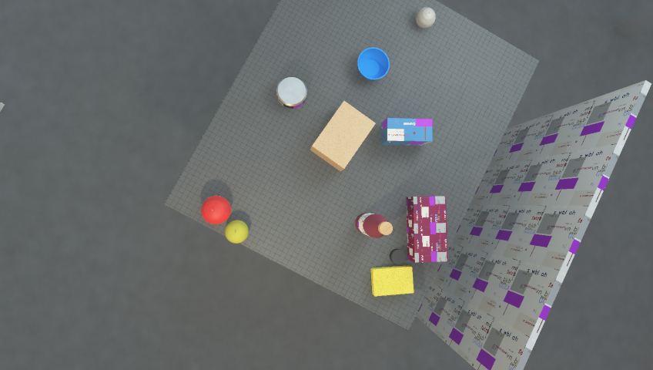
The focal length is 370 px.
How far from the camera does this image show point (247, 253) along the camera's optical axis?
168.6 cm

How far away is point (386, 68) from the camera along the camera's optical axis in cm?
107.6

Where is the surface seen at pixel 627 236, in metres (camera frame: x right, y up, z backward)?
(1.519, -0.258, -1.877)

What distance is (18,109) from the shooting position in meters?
1.62

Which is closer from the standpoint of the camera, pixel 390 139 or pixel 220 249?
pixel 390 139

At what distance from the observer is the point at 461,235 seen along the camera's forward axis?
5.193 ft

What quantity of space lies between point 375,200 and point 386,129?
0.672 feet

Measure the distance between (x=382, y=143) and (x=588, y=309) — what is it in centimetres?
154.8

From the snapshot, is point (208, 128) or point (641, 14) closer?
point (208, 128)

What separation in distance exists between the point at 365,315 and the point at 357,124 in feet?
3.47

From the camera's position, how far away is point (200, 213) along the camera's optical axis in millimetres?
1027

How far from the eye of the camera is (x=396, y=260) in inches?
41.39

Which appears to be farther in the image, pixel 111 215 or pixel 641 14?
pixel 641 14

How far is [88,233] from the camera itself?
1.62 m

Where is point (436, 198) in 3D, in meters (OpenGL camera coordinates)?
(0.304, -0.037, -1.031)

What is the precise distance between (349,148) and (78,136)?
132.4cm

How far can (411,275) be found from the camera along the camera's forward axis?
3.427 feet
